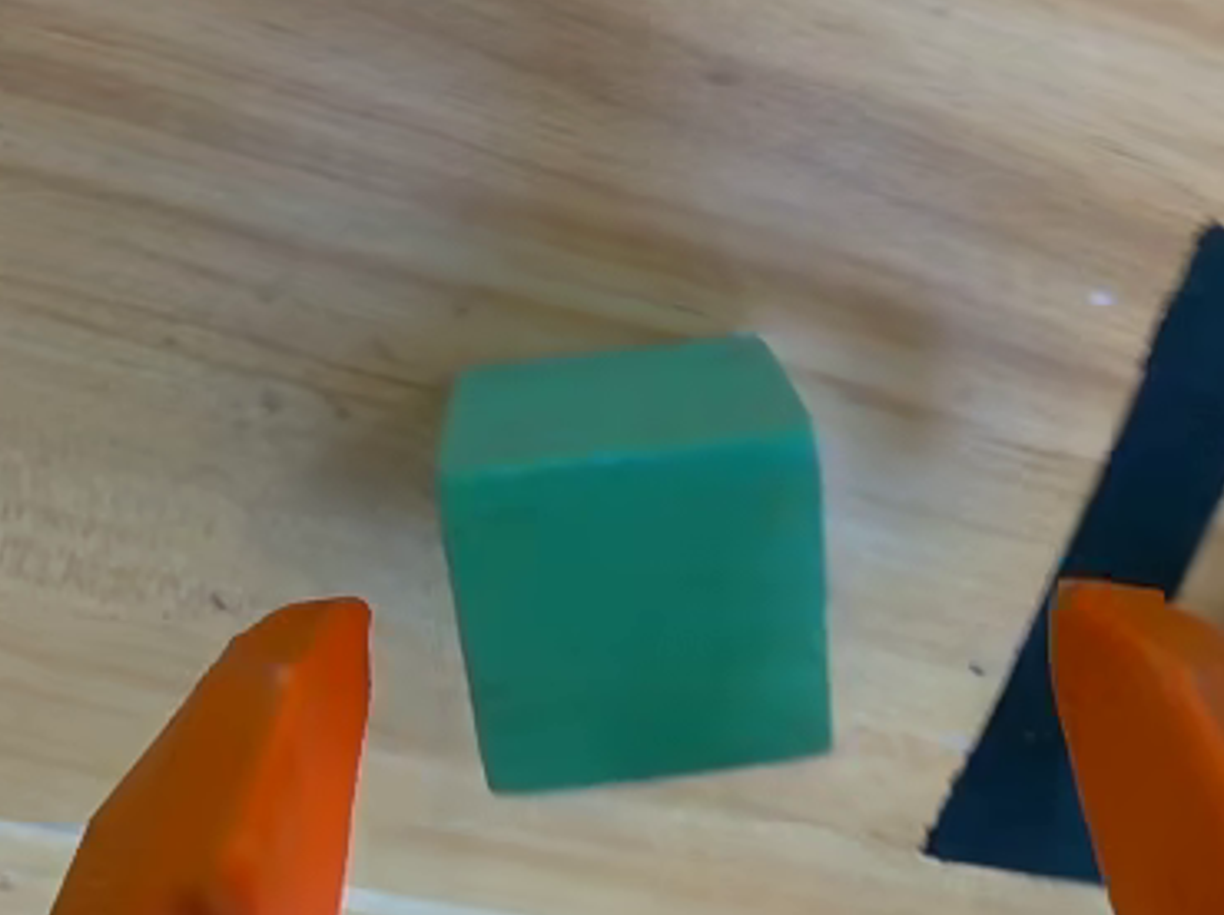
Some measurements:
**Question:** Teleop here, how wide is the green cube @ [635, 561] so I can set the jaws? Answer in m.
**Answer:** approximately 0.040 m

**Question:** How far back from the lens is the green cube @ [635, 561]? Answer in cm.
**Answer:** approximately 13.9 cm

